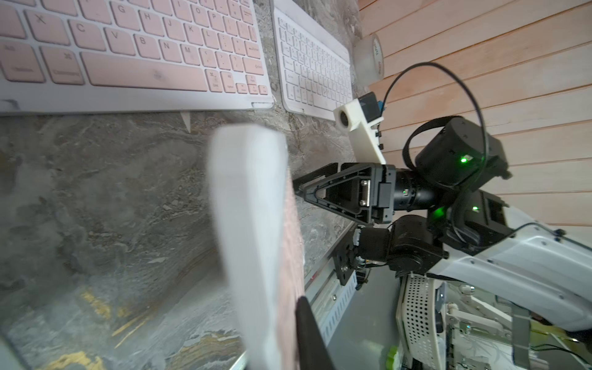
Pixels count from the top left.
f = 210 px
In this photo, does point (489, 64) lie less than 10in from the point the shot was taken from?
nope

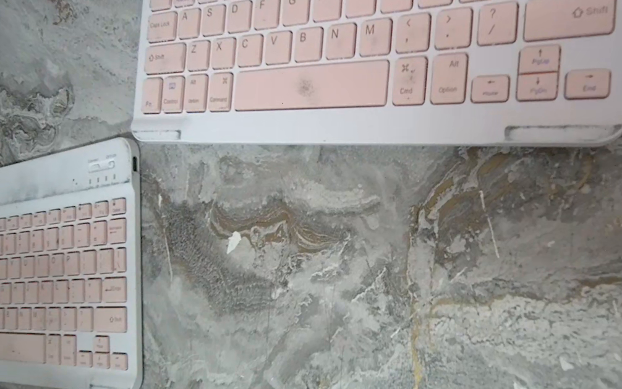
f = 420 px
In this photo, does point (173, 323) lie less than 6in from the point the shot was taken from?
nope

